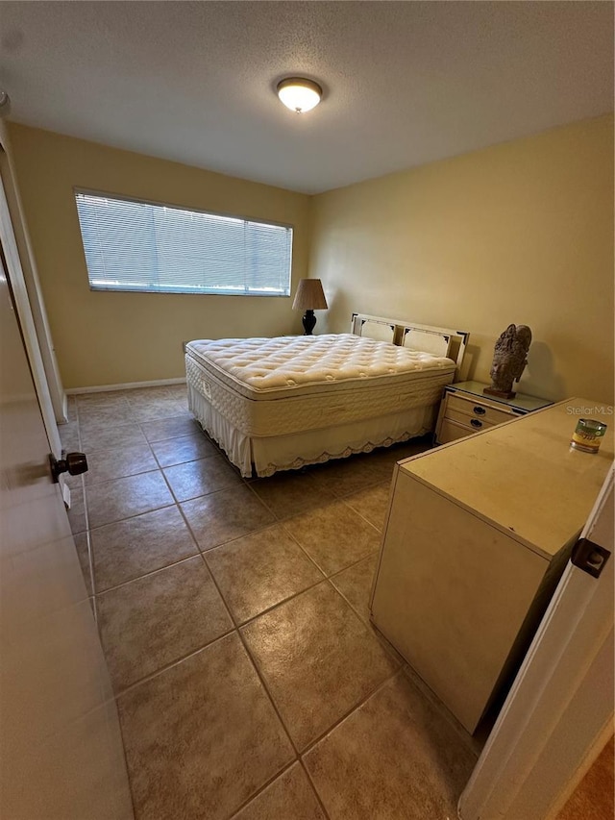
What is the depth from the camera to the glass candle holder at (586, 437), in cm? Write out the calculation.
Edge pixels: (593, 419), (583, 451)
Physical size parallel to the image plane ~ 13.9 cm
Apparent size = sqrt((593 - 583)**2 + (451 - 419)**2) = 34 px
Focal length ~ 330 px
Distance = focal length * physical size / apparent size = 330 * 13.9 / 34 = 134.9 cm
